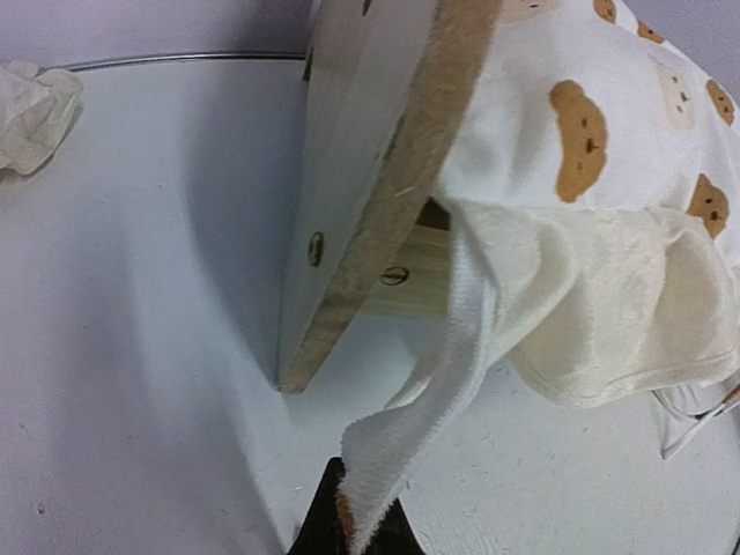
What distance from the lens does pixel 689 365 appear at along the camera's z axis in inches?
5.70

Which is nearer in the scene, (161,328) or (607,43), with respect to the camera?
(607,43)

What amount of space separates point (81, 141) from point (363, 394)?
276mm

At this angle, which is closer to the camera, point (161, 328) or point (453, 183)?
point (453, 183)

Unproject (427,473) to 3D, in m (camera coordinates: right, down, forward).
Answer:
(0.037, 0.111, 0.196)

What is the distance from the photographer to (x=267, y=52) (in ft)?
1.32

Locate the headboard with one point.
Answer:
(348,175)

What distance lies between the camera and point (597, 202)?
123 millimetres

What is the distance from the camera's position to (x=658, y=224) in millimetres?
140

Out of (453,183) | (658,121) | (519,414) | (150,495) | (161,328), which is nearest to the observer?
(453,183)

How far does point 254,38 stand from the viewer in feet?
1.28

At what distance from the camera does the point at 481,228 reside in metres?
0.10

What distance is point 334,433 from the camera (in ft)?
0.64

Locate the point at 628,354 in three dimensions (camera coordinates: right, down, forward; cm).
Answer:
(11.8, 3.6, 14.4)

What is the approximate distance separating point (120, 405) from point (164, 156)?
0.590 ft

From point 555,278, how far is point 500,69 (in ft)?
0.22

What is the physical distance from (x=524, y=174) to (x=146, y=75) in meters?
0.36

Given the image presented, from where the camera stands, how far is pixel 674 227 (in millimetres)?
141
